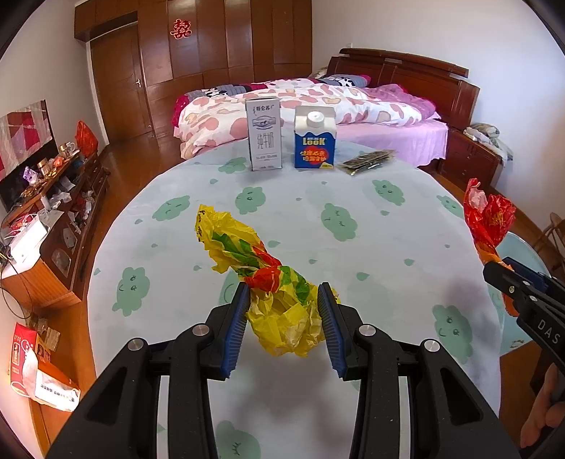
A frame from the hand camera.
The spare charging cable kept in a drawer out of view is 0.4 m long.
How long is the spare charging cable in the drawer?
0.4 m
I'd like to know the distance between the point at 186,219 and the tabletop @ 355,256. Use millimetres.
226 mm
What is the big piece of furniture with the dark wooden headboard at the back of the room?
It is a bed.
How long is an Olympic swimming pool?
50 metres
For this image, determine the depth of the yellow bag @ 279,303. Use millimetres.
107 mm
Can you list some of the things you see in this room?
A table, cartons, crinkly packets, a bed, wooden cupboards and black gripper jaws
Which is farther from the spot the photo was taken from, the dark flat packet @ 368,162 or the tabletop @ 355,256?
the dark flat packet
how far away is the point at 314,93 from the camera in this shot
Use millimetres.
1257 mm
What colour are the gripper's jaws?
Black
